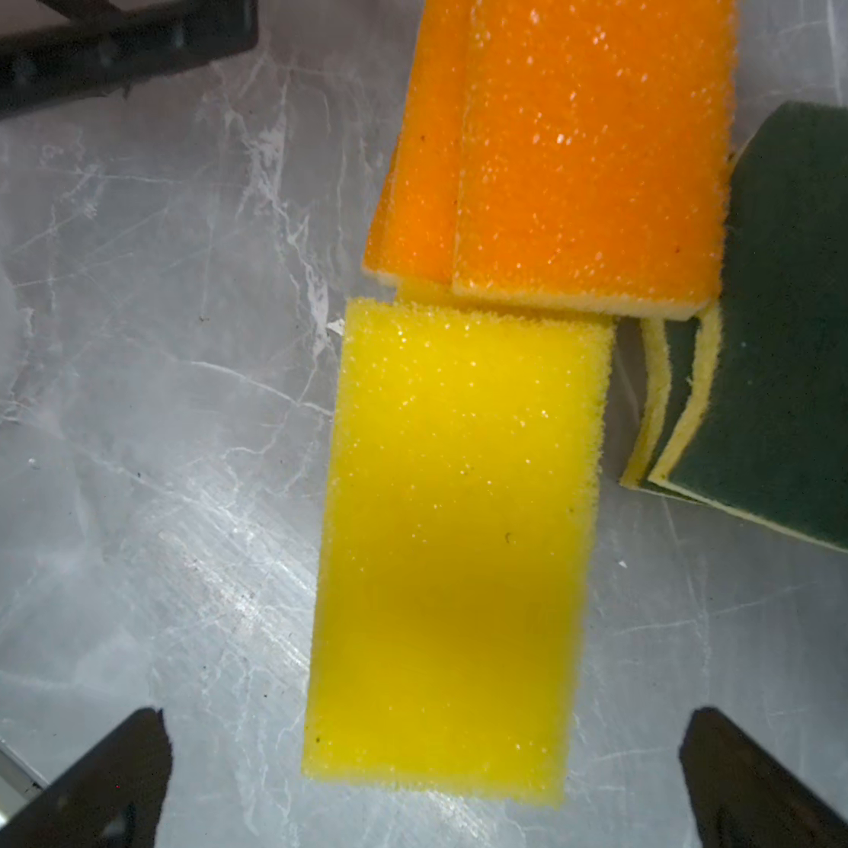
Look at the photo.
If a flashlight at the yellow sponge @ (468, 417) were aimed straight at the green-topped sponge @ (803, 440), which way across the photo would its beam point, right or left?

Right.

Tap the green-topped sponge @ (803, 440) on its left side, camera view. Does the green-topped sponge @ (803, 440) end up closer or farther, relative to the yellow sponge @ (468, 417)?

Farther.

